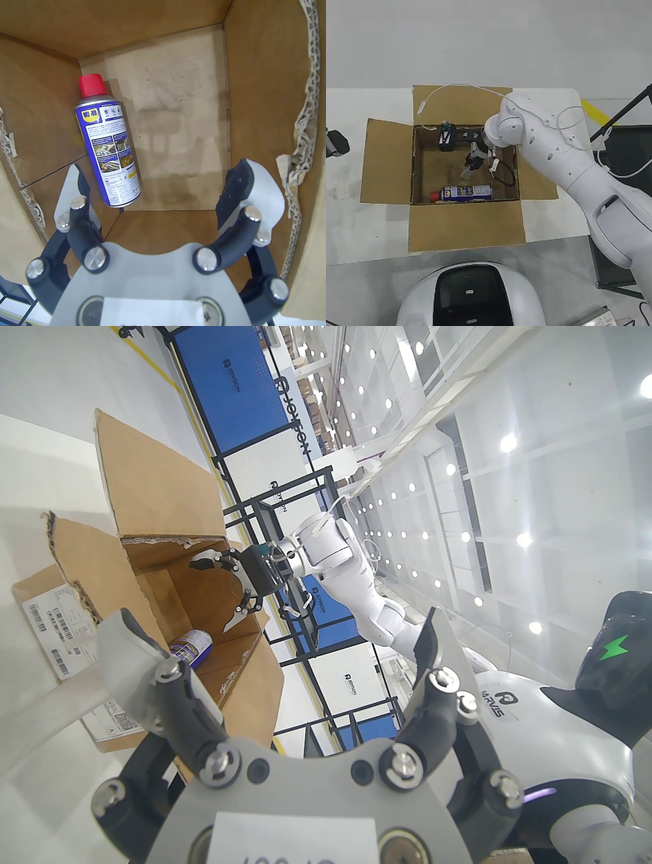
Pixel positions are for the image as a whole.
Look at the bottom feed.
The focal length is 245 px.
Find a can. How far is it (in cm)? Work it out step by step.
Location: (191, 647)
Endpoints: (182, 636), (206, 657)
Span in pixels = √((206 - 182)² + (657 - 636)²) = 32 px
Physical span ≈ 5.9 cm
Distance = focal length · physical span / span in pixels = 245 · 5.9 / 32 = 45.2 cm
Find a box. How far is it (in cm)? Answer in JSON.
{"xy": [256, 686], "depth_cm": 42.2}
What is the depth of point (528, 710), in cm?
38.4
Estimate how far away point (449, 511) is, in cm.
502.9
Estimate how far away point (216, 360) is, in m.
2.645
